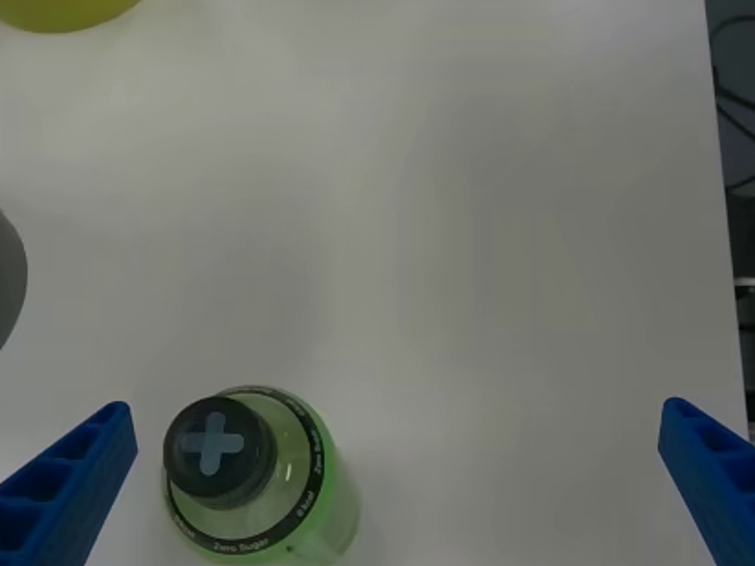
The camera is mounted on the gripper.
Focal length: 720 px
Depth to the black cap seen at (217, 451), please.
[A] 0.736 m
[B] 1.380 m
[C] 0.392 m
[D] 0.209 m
[D] 0.209 m
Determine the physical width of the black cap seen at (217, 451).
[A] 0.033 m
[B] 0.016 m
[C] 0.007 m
[A] 0.033 m
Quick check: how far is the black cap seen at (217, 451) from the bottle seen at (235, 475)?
0.009 m
